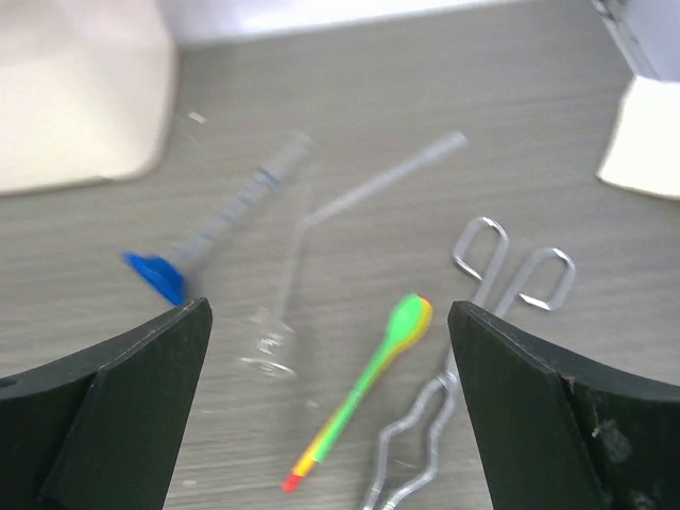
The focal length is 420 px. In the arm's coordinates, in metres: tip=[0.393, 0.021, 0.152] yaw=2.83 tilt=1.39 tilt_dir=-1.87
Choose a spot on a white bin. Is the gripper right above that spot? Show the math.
White bin: pixel (88, 66)
Going straight down, the gripper lands at: (352, 389)
Offset right in the picture ≈ -0.163 m
Offset up in the picture ≈ 0.189 m
Picture right, in the arm's axes = (cos(yaw), sin(yaw)) = (cos(2.83), sin(2.83)) = (-0.952, 0.307)
Picture up, in the arm's axes = (-sin(yaw), cos(yaw)) = (-0.307, -0.952)
Move = offset right × picture right + offset up × picture up = -0.163 × (-0.952, 0.307) + 0.189 × (-0.307, -0.952) = (0.097, -0.230) m
Target = tip + move = (0.393, 0.021) + (0.097, -0.230) = (0.490, -0.209) m
Distance to move = √(0.097² + (-0.230)²) = 0.250 m
Lined up (within 0.02 m)? 0.250 ≥ 0.02, so no
